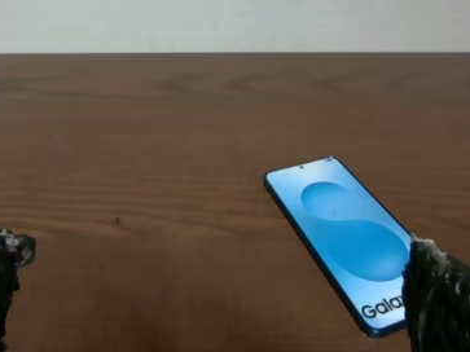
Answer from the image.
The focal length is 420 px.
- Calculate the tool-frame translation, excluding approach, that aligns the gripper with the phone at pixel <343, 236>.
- Right by 94mm / down by 142mm.
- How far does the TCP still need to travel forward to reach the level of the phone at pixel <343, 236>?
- Approximately 170mm.
